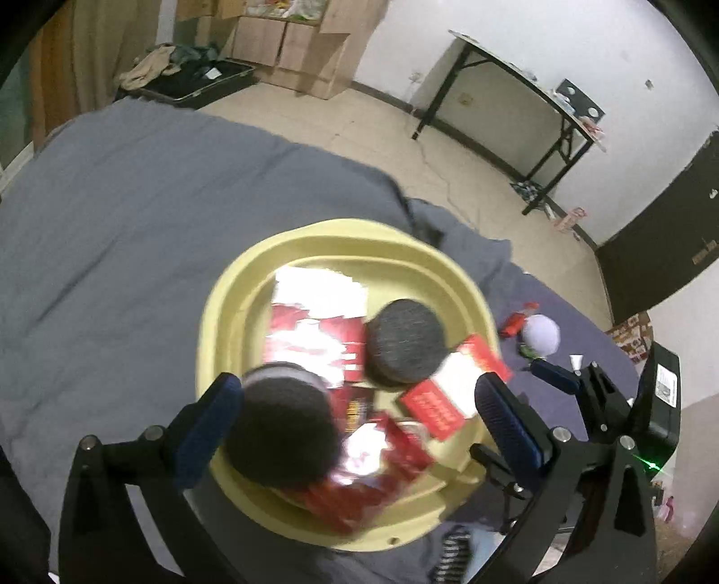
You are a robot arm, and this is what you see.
The distance between the lens and the point at (212, 138) is 28.6 cm.
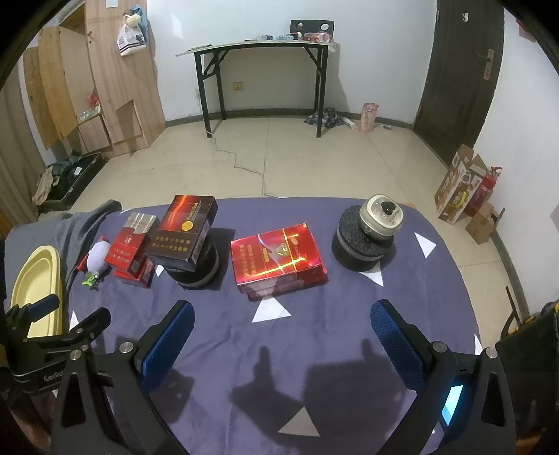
The distance between the lens and the point at (196, 142) is 149.7 cm.
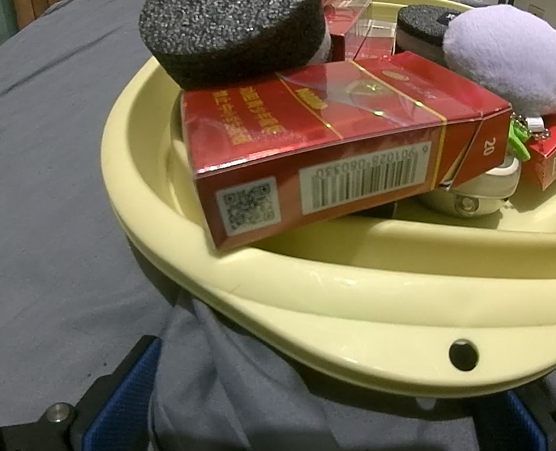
The distance between the lens and the point at (402, 303) is 6.3 cm.
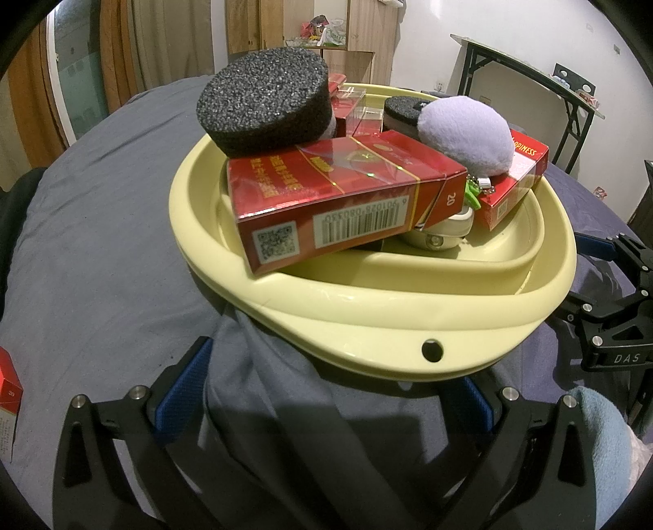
The distance between the lens and the point at (314, 413) is 7.4 cm.
